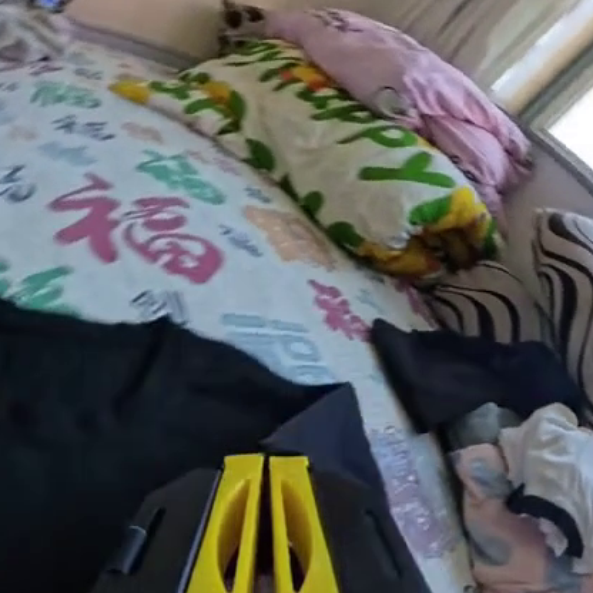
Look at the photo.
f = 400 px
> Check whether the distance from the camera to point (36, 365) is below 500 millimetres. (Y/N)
Y
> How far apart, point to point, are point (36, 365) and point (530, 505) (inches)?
roughly 23.5 inches
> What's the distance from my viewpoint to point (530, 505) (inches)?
17.3 inches or so.
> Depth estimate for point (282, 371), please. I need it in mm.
Somewhere near 483 millimetres.
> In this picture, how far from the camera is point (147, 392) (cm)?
The camera is 33.7 centimetres from point (147, 392).
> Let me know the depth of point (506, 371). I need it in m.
It's about 0.686 metres away.
